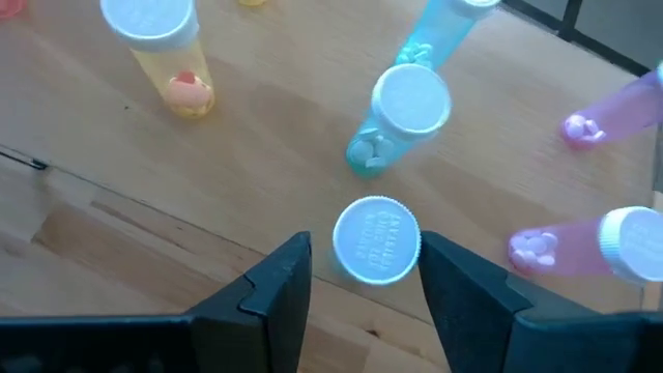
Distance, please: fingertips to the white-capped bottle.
13 mm
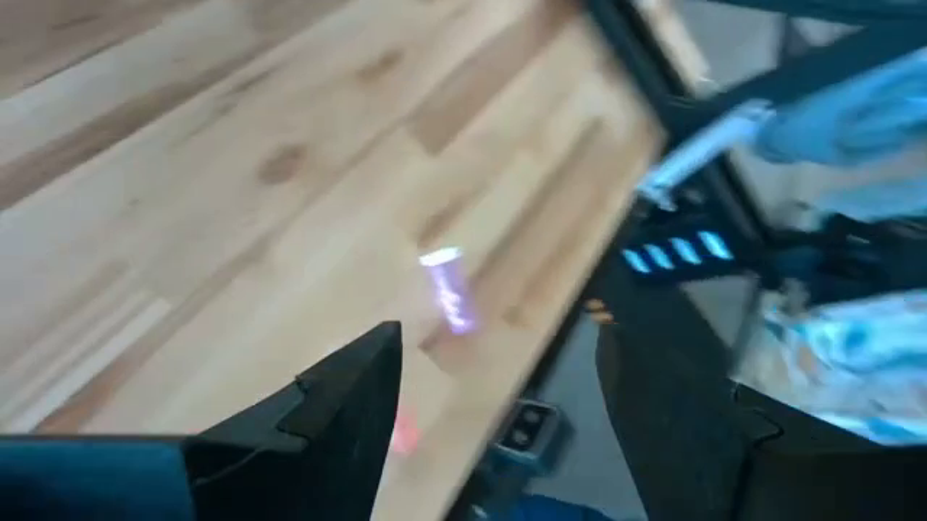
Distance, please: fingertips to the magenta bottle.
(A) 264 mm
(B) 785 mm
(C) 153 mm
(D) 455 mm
(A) 264 mm
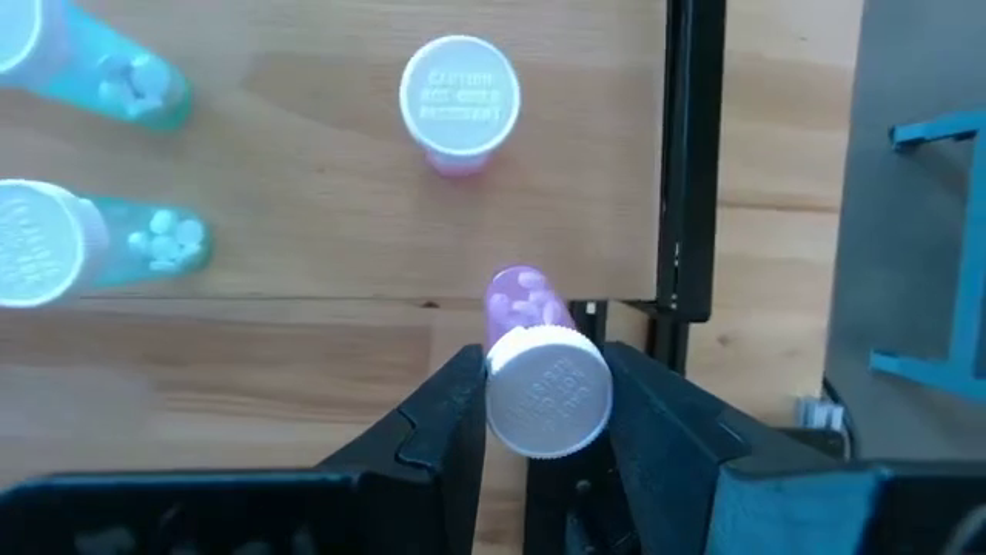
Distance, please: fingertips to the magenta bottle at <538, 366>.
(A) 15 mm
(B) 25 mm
(A) 15 mm
